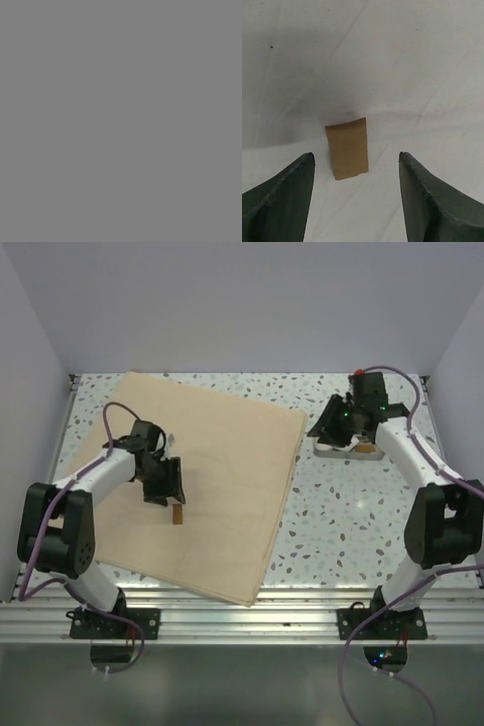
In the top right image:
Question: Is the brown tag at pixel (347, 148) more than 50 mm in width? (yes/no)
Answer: no

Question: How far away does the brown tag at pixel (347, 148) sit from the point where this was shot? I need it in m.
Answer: 0.181

